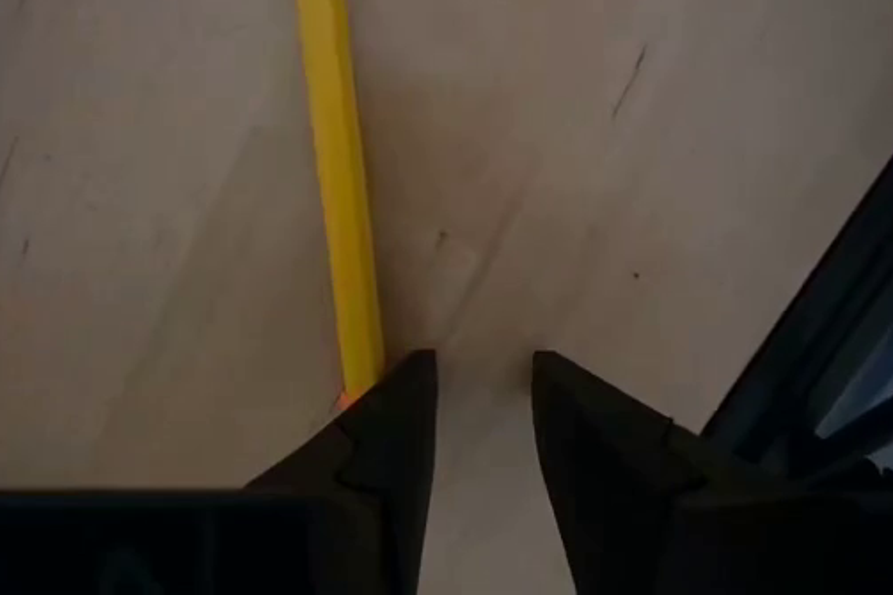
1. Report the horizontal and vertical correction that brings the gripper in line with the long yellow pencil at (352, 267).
left: 0.023 metres, then up: 0.026 metres
